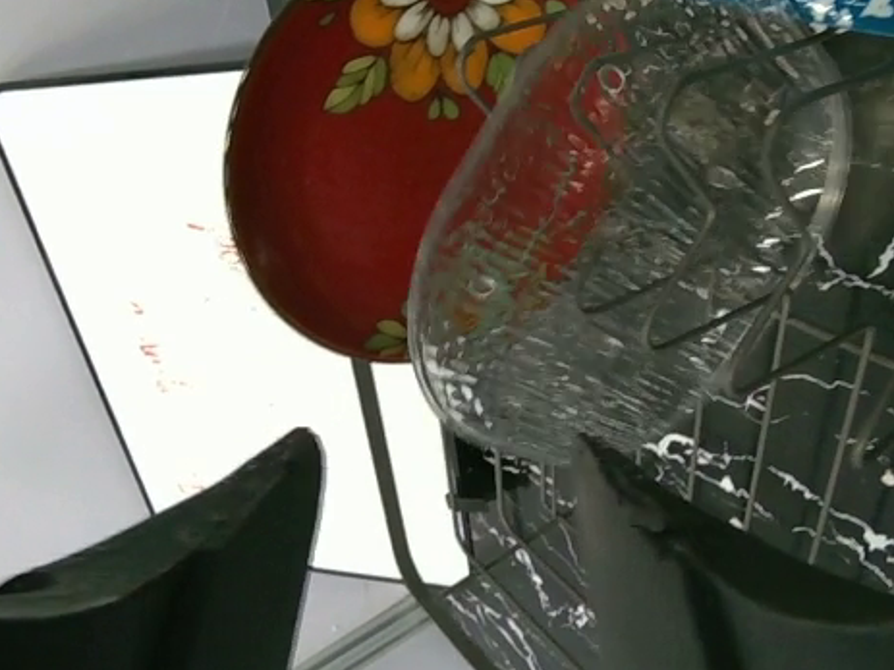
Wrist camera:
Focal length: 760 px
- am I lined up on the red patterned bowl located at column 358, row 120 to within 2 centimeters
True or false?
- False.
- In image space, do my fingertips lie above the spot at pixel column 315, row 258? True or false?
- False.
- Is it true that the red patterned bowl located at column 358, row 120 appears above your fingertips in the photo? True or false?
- True.
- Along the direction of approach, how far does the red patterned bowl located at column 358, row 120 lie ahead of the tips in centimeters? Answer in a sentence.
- The forward offset of the red patterned bowl located at column 358, row 120 from the gripper's fingertips along the approach axis is 14.5 centimeters.
